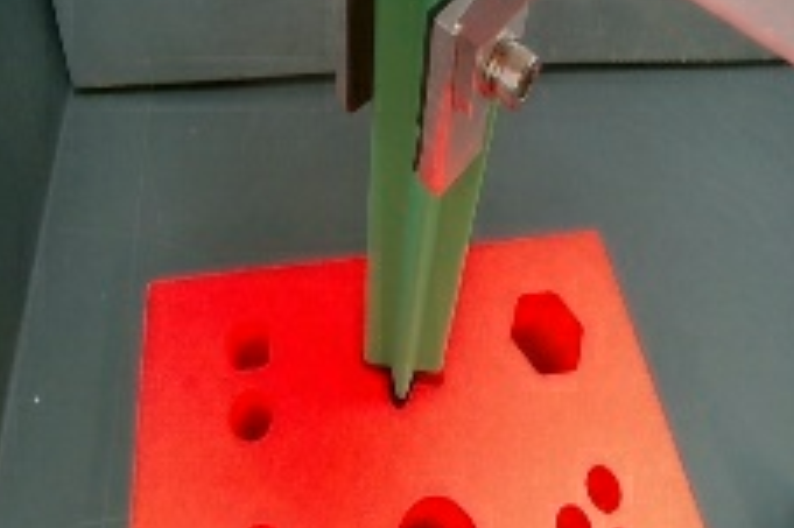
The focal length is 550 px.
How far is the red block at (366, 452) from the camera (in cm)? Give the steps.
Actual size ≈ 23.1 cm
Endpoints: (138, 452), (676, 452)
Size in the image = 676 - 138 = 538 px
Distance = focal length · actual size / size in the image = 550 · 23.1 / 538 = 23.6 cm
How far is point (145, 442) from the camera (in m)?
0.226
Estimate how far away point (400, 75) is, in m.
0.139
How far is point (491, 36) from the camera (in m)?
0.114
